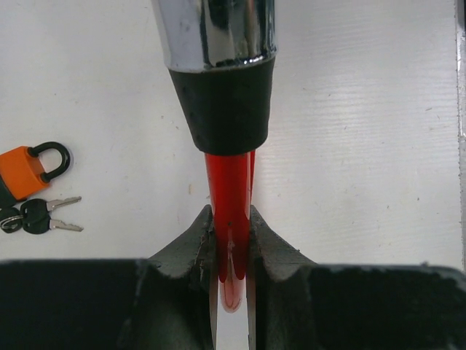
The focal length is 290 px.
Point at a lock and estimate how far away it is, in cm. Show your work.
Location: (23, 175)
Opposite edges: (20, 147), (39, 190)
Size in pixels = √((39 − 20)² + (190 − 147)²) = 47 px
Actual size ≈ 4.1 cm
Distance = focal length × actual size / size in pixels = 290 × 4.1 / 47 = 25.3 cm
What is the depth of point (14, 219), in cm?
25.9
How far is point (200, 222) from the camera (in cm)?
11.5
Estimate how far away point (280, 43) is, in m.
0.255
